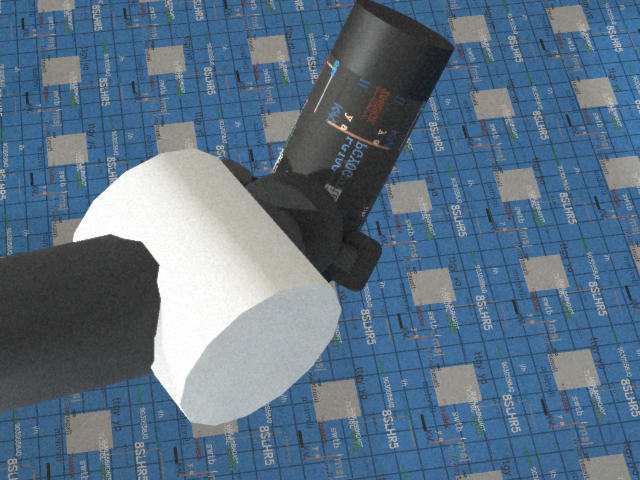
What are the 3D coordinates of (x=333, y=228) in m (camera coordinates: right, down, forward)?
(0.009, -0.008, 0.991)

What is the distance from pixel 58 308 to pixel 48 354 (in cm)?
2.5

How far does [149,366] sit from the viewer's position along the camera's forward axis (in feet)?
2.70

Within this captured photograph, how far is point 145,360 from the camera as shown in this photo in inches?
32.10

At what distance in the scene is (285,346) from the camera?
83.8 centimetres

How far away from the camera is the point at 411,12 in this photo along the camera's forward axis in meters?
2.62

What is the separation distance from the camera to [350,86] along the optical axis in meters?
1.02

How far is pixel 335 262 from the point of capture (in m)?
1.02

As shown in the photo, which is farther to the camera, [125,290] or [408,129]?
[408,129]

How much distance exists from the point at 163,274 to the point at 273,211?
116 millimetres

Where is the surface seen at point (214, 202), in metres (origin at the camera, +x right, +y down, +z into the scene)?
(-0.058, -0.021, 0.831)

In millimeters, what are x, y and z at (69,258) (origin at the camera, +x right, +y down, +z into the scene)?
(-134, 10, 805)

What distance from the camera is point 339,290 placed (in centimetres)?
225.7

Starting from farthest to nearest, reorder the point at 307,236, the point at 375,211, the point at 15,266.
1. the point at 375,211
2. the point at 307,236
3. the point at 15,266

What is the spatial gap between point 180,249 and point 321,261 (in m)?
0.19

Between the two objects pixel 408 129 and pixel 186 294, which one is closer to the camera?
pixel 186 294

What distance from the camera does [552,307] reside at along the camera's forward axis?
88.39 inches

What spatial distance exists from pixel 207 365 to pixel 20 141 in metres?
1.69

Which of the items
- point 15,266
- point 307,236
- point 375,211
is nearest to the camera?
point 15,266

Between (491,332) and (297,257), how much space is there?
1.42 metres

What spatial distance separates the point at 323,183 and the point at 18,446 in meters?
1.18

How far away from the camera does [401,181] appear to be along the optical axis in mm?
2387
